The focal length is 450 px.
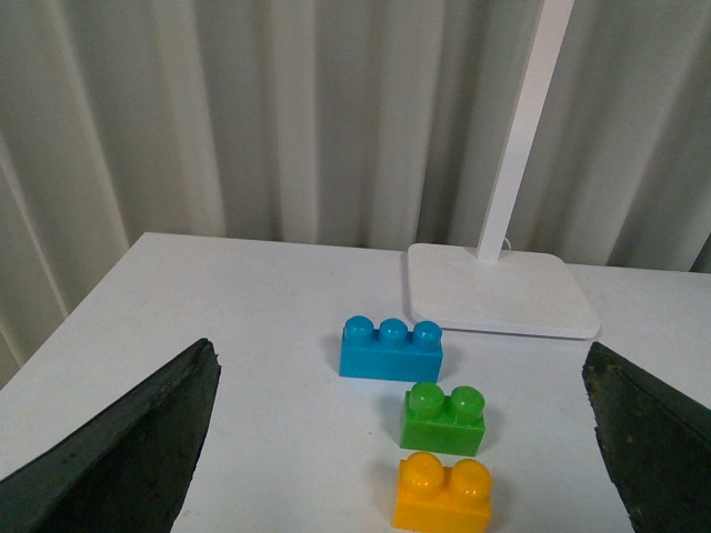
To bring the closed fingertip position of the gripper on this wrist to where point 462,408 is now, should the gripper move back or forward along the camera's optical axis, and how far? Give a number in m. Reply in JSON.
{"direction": "forward", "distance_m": 0.242}

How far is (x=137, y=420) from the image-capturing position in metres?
0.071

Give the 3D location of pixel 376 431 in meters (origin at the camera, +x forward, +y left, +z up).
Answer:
(0.387, -0.019, -0.138)

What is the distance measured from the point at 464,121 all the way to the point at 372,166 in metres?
0.146

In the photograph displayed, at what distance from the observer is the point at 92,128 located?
2.038 feet

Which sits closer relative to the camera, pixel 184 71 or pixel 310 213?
pixel 184 71

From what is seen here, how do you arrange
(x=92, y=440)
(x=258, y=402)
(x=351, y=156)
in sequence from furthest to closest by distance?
(x=351, y=156) → (x=258, y=402) → (x=92, y=440)

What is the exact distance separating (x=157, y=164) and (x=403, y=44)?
402mm

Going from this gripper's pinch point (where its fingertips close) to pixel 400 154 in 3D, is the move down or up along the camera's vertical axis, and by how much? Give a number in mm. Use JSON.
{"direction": "up", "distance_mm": 187}

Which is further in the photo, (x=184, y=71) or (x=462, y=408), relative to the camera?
(x=184, y=71)

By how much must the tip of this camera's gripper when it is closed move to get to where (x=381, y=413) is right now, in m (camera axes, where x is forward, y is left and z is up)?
(0.302, -0.015, -0.110)

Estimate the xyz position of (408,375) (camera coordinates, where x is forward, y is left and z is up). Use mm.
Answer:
(431, -52, -100)

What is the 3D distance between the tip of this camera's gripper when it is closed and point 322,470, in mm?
290

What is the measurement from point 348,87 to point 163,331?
1.295 ft

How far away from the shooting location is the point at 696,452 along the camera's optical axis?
0.070m

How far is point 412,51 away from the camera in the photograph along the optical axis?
0.560m

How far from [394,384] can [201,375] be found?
1.192 ft

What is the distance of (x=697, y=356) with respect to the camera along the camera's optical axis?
50.4 centimetres

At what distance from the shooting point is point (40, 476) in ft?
0.199

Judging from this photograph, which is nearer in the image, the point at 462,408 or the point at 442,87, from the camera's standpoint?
the point at 462,408

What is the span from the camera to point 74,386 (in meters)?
0.413

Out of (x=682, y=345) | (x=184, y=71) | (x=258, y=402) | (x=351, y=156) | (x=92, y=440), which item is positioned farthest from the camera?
(x=351, y=156)

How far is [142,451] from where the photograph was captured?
7.0 centimetres

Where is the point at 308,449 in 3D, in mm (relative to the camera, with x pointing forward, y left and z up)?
(369, 38, -147)

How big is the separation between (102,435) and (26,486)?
11mm

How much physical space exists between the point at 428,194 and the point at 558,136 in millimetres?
199

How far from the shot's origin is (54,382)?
41.5cm
